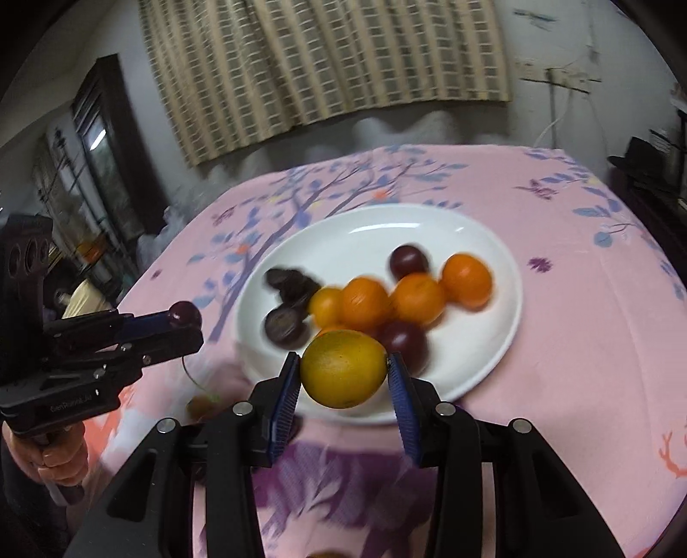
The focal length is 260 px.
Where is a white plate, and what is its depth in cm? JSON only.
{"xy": [344, 247], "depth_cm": 30.8}
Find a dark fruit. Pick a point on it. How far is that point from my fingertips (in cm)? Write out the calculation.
Where the fingertips would meet: pixel (347, 365), depth ≈ 12.9 cm
Dark fruit: pixel (406, 260), depth ≈ 21.8 cm
Ahead = object depth - fingertip depth = 21.8 - 12.9 = 8.9 cm
Right of the fingertips ≈ 5.1 cm
Down from the fingertips ≈ -6.3 cm
Distance = √(ahead² + right² + down²) = √(8.9² + 5.1² + (-6.3)²) = 12.0 cm
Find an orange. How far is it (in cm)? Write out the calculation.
Position in the image: (418, 299)
Edges: (399, 281), (436, 319)
Span in pixels = √((436 - 399)² + (319 - 281)²) = 53 px
Physical span ≈ 4.0 cm
Distance from the camera = focal length × physical span / span in pixels = 260 × 4.0 / 53 = 19.6 cm
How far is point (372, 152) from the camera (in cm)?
53.4
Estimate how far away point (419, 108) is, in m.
0.772
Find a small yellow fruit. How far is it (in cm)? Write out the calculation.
Position in the image: (344, 363)
Edges: (343, 330), (343, 408)
Span in pixels = 408 - 330 = 78 px
Physical span ≈ 3.5 cm
Distance from the camera = focal length × physical span / span in pixels = 260 × 3.5 / 78 = 11.7 cm
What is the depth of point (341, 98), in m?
0.723
